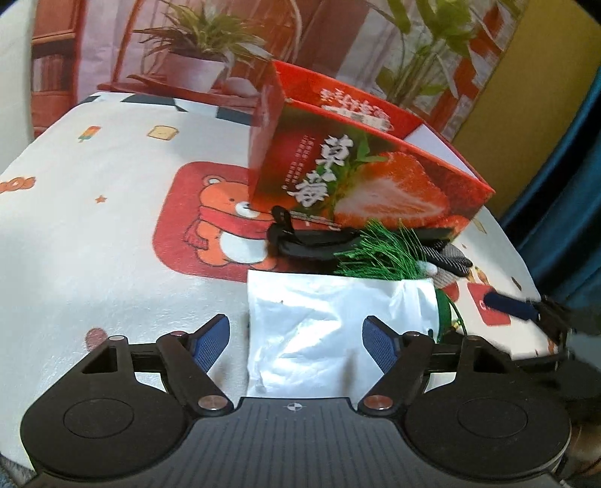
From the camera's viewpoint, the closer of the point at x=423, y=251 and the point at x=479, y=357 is the point at x=479, y=357.
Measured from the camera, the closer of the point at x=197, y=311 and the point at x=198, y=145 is the point at x=197, y=311.
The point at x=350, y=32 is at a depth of 19 in.
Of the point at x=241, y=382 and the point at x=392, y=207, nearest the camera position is the point at x=241, y=382.
